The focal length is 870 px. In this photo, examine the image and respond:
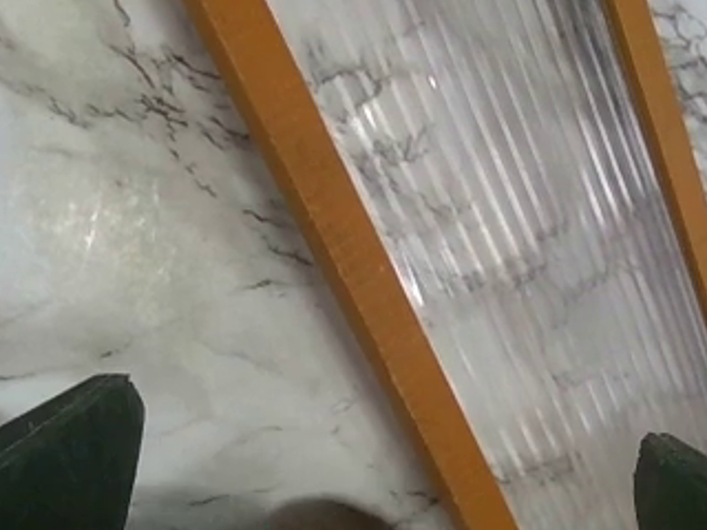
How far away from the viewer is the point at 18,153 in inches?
9.05

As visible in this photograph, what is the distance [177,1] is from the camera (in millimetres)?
256

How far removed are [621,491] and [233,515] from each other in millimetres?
196

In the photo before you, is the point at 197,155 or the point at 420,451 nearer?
the point at 197,155

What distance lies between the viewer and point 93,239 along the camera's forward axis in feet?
0.788

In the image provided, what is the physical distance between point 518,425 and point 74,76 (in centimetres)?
20.5

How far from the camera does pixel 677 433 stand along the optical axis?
0.399 m

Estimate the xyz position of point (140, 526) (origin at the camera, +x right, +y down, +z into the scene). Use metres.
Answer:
(-0.061, 0.075, 0.246)

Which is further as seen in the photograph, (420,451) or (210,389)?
(420,451)

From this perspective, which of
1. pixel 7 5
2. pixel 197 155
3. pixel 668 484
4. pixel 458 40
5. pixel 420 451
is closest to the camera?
pixel 668 484

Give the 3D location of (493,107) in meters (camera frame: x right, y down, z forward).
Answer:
(0.053, -0.059, 0.331)

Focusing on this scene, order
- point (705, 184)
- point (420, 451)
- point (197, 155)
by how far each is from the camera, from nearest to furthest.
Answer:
point (197, 155), point (420, 451), point (705, 184)

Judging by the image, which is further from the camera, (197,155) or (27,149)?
(197,155)

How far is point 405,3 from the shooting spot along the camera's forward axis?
30.6 cm

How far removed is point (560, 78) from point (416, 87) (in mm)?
76

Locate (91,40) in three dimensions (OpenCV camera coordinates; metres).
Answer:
(-0.069, -0.059, 0.241)

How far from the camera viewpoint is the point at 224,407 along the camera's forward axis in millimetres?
262

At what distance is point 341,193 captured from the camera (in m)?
0.260

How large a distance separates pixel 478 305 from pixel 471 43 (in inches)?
3.81

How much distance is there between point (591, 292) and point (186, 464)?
190 millimetres

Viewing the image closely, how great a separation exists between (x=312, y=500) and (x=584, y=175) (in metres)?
0.176

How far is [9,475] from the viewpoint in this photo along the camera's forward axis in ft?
0.367

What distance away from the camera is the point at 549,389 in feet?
1.143
